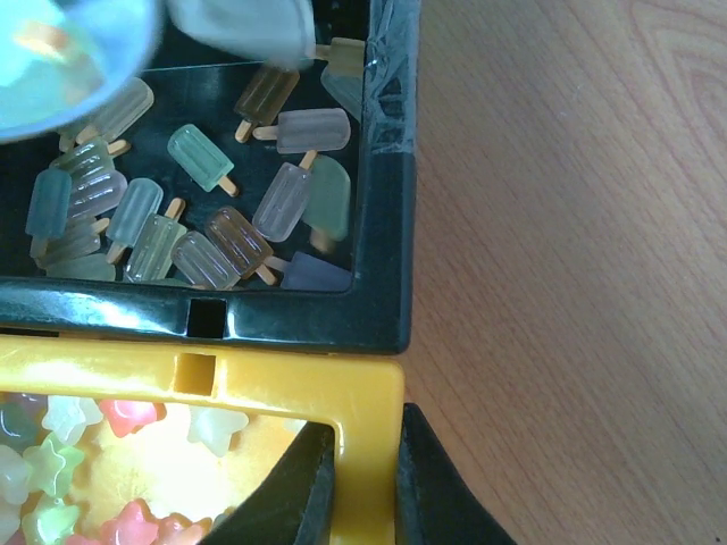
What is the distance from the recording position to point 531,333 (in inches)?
5.48

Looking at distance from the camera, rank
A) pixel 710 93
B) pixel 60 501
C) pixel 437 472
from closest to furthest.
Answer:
pixel 437 472 < pixel 60 501 < pixel 710 93

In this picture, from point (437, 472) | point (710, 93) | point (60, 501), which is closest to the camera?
point (437, 472)

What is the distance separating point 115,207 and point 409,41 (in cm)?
13.6

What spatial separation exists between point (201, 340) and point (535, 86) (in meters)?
0.14

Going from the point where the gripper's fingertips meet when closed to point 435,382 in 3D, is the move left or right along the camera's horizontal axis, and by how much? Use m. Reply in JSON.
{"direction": "right", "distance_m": 0.022}

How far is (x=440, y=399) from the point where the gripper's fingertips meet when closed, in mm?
50

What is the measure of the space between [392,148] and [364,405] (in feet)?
0.14

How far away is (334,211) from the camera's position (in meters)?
0.15

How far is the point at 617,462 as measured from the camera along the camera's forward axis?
12.9cm

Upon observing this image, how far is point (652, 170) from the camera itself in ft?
0.47

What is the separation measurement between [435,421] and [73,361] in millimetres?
100

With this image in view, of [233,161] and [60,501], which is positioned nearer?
[60,501]

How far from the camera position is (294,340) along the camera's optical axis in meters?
0.07

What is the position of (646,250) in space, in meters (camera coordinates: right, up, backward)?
(0.088, 0.007, -0.138)

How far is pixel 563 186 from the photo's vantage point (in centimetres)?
14.6

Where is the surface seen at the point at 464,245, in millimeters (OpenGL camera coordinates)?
(33, 9, -147)

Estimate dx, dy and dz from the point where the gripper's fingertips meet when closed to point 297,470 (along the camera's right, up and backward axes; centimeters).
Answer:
(-1.1, 0.3, 2.7)

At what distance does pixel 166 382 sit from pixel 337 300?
32mm

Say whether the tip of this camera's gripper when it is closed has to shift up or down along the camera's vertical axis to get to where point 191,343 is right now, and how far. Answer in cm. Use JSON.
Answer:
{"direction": "up", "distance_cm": 2.2}

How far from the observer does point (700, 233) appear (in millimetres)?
136

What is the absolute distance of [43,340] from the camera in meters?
0.08

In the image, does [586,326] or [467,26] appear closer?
[586,326]

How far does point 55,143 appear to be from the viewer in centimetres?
17.4

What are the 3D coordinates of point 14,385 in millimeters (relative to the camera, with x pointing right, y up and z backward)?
(-64, -21, -80)

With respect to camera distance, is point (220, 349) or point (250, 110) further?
point (250, 110)

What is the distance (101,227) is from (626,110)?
191mm
